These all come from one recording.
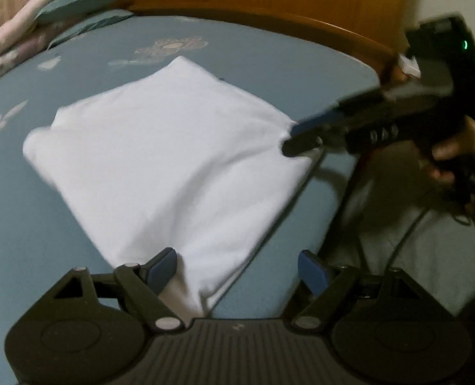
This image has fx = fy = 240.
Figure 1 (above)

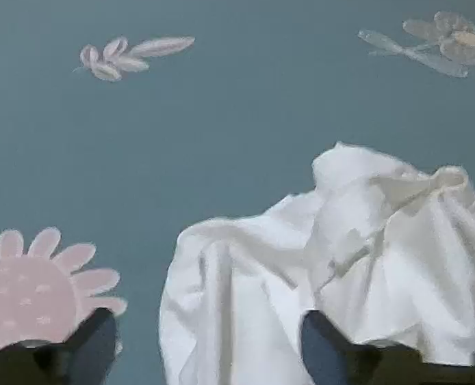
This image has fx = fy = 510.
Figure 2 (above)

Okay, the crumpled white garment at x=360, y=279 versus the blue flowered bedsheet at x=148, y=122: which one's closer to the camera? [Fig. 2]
the crumpled white garment

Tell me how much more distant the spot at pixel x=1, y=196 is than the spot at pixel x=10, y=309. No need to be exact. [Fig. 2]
7cm

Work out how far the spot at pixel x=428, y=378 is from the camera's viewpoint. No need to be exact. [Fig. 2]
8cm

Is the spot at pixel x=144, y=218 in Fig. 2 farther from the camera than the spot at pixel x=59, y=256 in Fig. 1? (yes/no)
yes

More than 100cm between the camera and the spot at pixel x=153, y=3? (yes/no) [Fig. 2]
no

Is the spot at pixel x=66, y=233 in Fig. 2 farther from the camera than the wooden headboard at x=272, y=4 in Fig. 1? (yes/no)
no

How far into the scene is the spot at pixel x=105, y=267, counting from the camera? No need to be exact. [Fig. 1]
14cm

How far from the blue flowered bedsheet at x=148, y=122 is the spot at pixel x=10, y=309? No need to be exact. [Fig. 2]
19cm

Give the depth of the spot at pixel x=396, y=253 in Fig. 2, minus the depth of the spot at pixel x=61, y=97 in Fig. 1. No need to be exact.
-12cm

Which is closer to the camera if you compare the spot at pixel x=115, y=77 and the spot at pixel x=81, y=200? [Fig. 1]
the spot at pixel x=81, y=200

